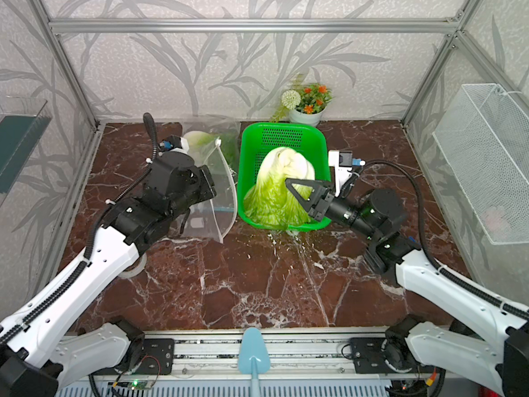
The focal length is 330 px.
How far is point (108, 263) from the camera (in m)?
0.463
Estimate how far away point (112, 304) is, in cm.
83.0
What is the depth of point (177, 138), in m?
0.673
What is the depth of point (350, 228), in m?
0.653
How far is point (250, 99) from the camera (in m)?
1.205
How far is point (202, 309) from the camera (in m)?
0.819
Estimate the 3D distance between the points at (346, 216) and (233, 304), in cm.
38.5
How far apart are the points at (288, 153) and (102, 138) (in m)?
0.770
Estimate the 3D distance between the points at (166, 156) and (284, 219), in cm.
28.8
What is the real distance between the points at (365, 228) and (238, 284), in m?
0.384
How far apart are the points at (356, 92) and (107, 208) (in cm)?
96.3
